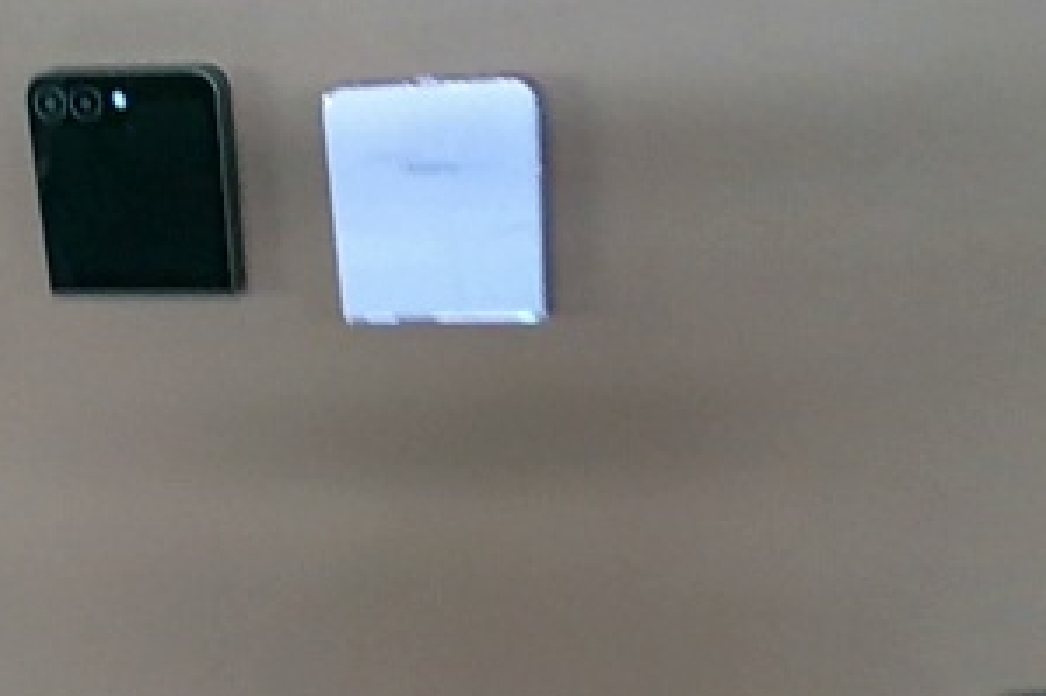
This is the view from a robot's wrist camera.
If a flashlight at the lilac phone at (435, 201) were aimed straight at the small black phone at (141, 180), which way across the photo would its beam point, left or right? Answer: left
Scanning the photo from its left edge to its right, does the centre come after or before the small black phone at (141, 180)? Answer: after
